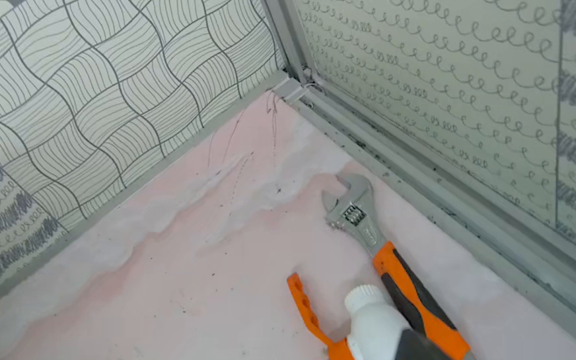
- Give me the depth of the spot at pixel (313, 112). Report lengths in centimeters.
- Looks like 54.3 cm.
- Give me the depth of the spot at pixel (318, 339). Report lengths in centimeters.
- Looks like 39.8 cm.
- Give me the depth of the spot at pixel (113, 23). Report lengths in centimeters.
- Looks like 47.0 cm.
